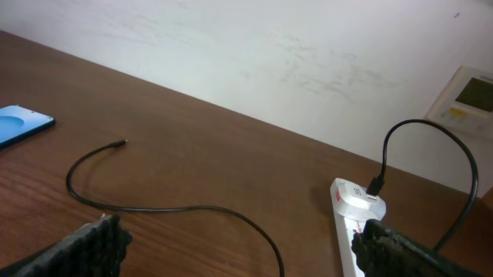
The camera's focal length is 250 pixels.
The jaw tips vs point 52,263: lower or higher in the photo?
The jaw tips are higher in the photo.
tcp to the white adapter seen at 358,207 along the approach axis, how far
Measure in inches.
8.0 inches more.
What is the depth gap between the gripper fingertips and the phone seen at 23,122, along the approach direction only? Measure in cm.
That'd be 26.8 centimetres.
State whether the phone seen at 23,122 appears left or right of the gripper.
For the phone seen at 23,122, it's left.
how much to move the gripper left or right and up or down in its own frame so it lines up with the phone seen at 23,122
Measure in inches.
In the end effector's frame, pointing the fingers straight at the phone seen at 23,122 calls for a shift of 12.9 inches to the left and 2.4 inches down.
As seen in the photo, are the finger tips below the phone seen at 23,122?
Yes.
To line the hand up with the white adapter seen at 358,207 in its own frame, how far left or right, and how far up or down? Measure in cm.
Aligning the claw with the white adapter seen at 358,207 in the gripper's own frame takes 15.7 centimetres to the right and 16.1 centimetres down.
